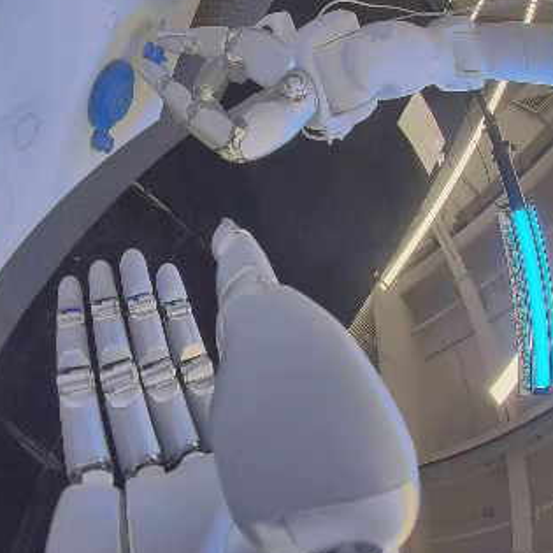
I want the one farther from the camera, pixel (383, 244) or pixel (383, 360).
pixel (383, 360)

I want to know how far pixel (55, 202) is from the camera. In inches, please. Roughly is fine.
6

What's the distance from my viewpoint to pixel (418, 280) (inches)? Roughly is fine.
110

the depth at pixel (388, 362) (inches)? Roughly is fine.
77

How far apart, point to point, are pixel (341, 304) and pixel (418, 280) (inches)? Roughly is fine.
87

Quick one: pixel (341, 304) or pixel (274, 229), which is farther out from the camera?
pixel (341, 304)

